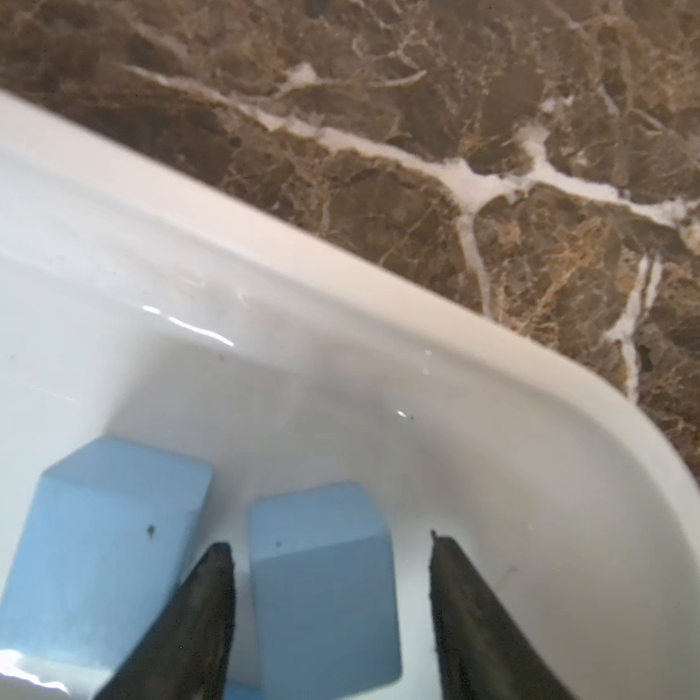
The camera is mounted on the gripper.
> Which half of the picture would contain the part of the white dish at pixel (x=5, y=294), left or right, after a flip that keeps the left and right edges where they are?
left
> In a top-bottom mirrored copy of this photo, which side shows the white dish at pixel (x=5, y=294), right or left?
left
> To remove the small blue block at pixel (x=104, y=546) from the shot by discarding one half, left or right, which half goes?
left
